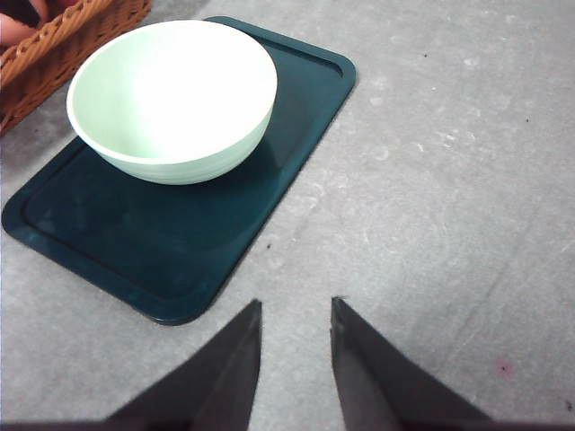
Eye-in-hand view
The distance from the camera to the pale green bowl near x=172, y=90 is 31.3 cm.
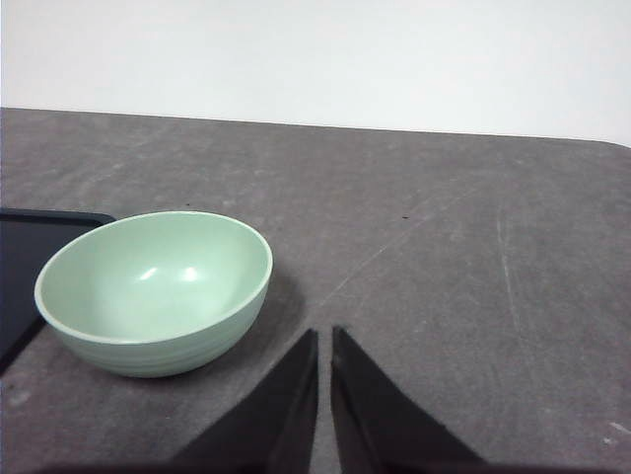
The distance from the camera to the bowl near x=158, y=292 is 33.4 cm.
